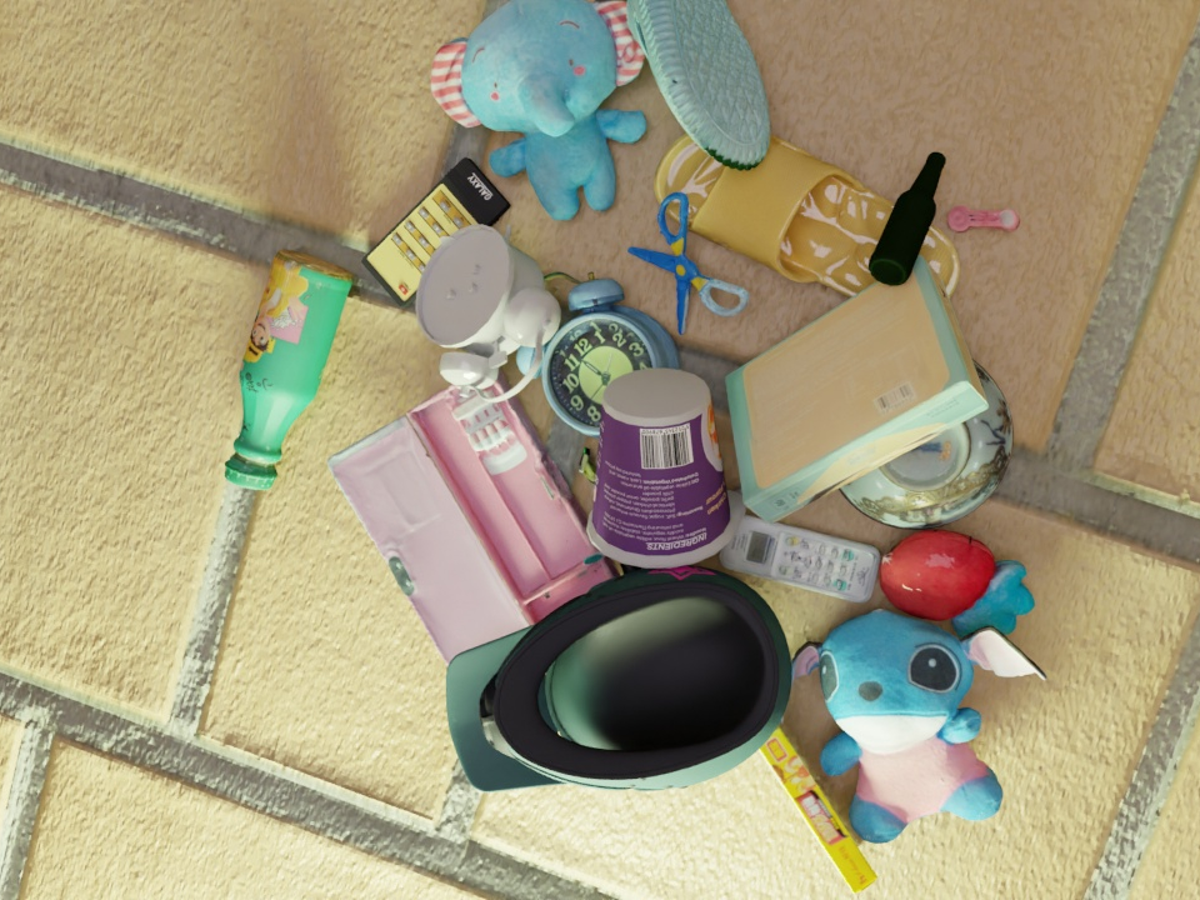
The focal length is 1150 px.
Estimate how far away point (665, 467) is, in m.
0.844
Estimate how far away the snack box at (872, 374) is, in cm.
88.6
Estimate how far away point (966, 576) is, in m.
0.915
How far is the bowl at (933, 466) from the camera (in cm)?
92.1
